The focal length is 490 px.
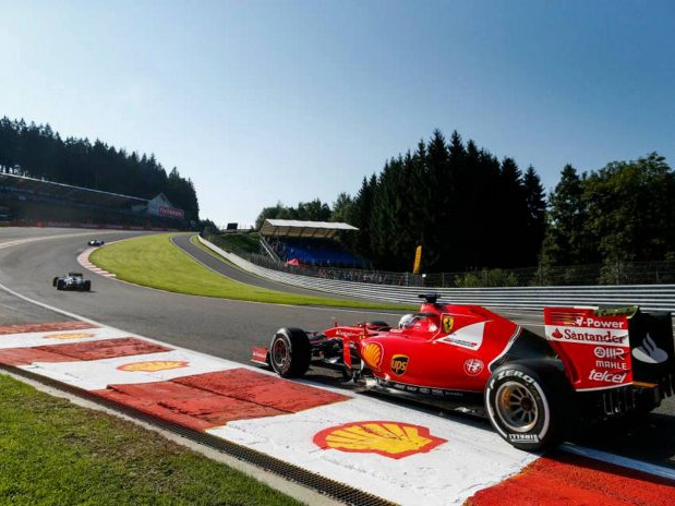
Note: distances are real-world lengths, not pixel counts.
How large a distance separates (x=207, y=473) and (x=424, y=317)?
358 centimetres

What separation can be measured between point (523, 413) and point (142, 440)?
388 centimetres

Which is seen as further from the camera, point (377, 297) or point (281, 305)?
point (377, 297)

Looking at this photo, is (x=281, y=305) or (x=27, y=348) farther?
(x=281, y=305)

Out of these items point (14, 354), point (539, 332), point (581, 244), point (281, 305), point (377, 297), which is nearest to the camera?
point (14, 354)

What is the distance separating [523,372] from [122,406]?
4.87 metres

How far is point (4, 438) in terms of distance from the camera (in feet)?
15.0

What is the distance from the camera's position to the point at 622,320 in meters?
4.89

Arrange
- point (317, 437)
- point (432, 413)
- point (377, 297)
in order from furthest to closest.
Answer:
point (377, 297)
point (432, 413)
point (317, 437)

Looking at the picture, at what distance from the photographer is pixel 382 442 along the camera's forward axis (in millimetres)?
5167

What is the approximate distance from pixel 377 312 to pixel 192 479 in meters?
16.8

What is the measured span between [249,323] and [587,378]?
10.9m

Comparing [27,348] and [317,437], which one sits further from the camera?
[27,348]

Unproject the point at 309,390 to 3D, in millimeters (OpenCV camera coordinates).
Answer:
(-427, 2076, 7338)

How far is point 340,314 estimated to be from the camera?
723 inches

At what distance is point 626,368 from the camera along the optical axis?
15.8 feet

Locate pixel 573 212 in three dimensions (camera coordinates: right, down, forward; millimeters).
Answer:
(24676, -4272, 51555)

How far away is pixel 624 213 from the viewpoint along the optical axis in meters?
44.3

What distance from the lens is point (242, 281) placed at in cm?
4282

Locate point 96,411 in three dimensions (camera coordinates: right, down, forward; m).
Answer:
(-2.88, 1.90, 5.80)

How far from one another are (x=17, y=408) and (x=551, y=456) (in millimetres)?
5860

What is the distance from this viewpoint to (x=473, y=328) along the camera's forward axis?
5935 mm

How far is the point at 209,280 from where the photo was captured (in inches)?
1568
